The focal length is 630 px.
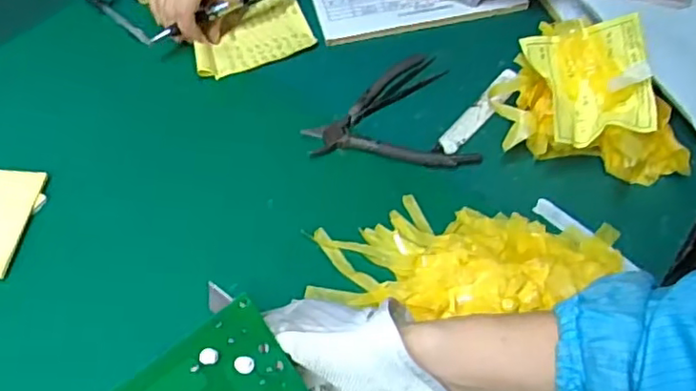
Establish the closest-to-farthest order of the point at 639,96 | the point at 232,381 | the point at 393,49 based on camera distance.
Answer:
the point at 232,381 < the point at 639,96 < the point at 393,49

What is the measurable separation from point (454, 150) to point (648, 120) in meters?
0.15

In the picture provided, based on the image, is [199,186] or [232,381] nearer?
[232,381]

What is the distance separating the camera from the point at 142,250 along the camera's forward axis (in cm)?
49.8

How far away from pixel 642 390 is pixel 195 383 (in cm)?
23.6

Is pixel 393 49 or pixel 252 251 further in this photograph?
pixel 393 49

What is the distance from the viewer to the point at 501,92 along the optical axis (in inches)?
21.41

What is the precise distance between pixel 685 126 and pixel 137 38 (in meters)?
0.52

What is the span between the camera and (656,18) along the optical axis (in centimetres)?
60.8

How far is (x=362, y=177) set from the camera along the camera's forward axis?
1.730 ft

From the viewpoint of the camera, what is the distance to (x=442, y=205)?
51.1 cm

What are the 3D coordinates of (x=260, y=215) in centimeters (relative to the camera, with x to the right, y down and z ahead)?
(-7.1, 1.6, 51.2)

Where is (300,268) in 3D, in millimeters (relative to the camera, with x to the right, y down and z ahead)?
(-36, 56, 485)

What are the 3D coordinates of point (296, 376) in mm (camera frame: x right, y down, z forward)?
(-31, 109, 378)

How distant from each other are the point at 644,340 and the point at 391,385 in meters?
0.14

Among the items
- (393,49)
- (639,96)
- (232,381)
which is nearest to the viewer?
(232,381)

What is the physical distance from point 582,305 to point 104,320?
1.103ft

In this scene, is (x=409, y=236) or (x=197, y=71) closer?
(x=409, y=236)

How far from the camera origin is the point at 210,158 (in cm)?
54.3

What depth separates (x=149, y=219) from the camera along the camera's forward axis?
1.677 feet

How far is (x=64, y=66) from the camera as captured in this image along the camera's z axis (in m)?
0.60

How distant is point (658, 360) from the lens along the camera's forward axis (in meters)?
0.32

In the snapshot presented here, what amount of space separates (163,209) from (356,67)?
0.729ft
